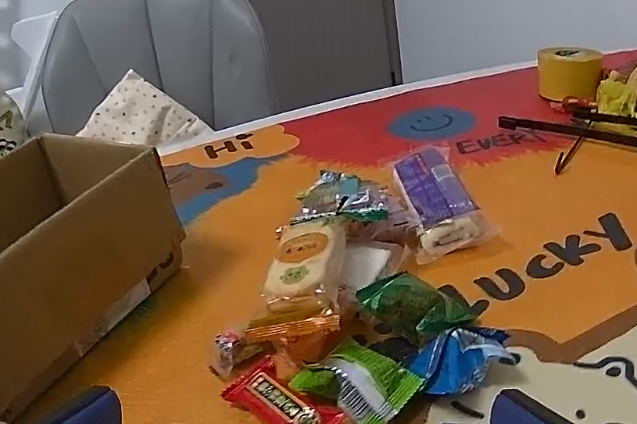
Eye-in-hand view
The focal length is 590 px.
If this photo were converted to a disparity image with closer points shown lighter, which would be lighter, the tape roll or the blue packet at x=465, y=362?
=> the blue packet
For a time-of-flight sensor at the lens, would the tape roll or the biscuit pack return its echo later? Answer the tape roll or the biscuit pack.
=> the tape roll
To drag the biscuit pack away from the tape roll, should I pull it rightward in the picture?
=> no
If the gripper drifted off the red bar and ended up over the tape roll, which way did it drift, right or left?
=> right
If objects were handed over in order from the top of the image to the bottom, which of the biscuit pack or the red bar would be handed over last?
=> the red bar
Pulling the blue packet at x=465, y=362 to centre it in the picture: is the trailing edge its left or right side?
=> right
